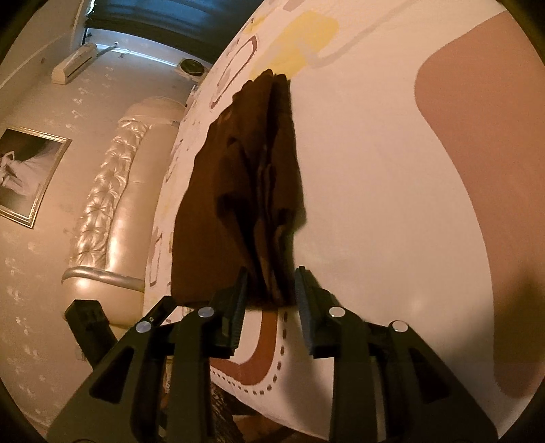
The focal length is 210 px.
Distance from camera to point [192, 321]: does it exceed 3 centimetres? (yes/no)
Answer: Yes
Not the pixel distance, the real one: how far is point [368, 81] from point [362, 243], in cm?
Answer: 10.6 centimetres
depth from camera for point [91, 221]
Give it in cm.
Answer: 92.7 centimetres
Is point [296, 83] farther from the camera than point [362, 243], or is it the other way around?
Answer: Point [296, 83]
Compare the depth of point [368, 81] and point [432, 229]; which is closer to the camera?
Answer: Point [432, 229]
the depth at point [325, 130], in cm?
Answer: 13.3 centimetres
